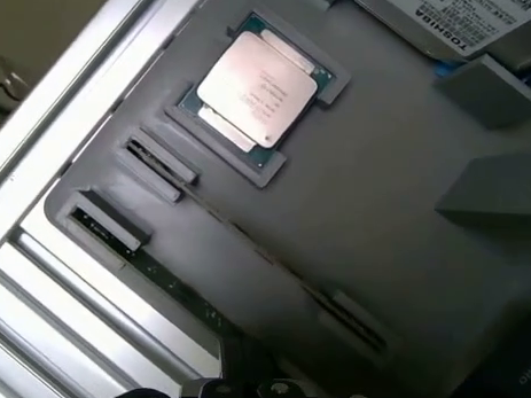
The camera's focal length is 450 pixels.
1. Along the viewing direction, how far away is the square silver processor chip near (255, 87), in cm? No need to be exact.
Around 20 cm.
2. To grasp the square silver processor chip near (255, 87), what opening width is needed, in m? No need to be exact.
0.04 m
